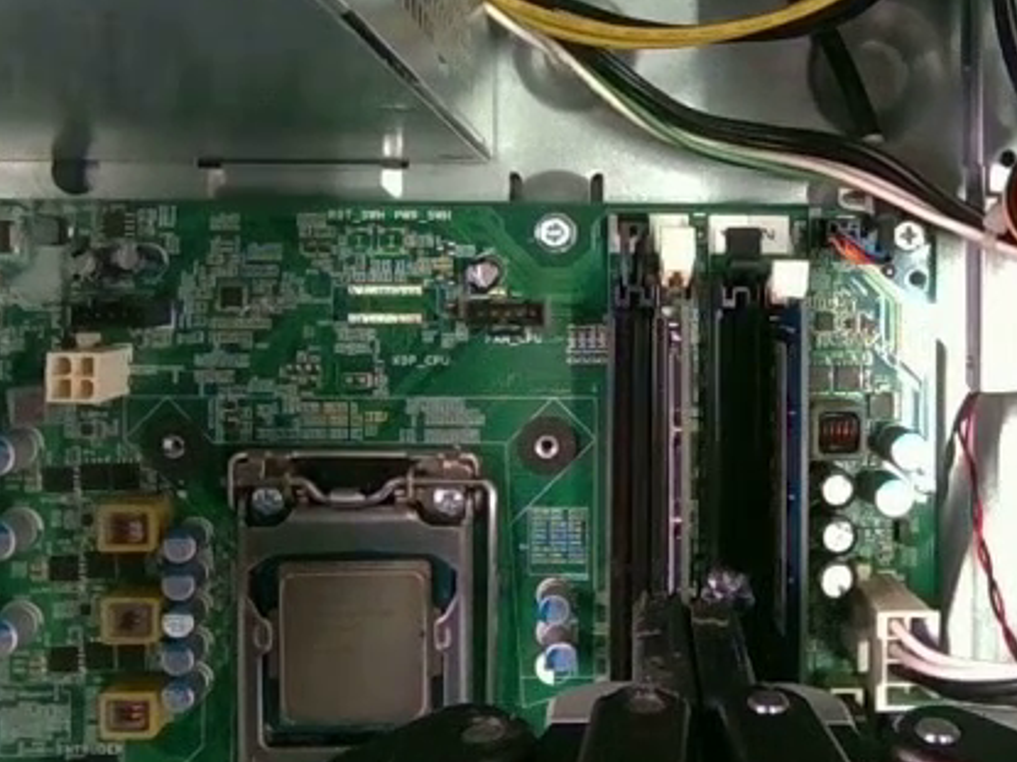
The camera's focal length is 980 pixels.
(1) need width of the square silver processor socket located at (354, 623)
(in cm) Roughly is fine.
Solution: 3 cm or so.
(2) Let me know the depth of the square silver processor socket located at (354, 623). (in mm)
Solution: 190 mm or so.
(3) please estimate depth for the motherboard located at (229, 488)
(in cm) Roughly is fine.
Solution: Estimated at 19 cm.
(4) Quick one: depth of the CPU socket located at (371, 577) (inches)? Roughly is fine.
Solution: About 8 in from the camera.
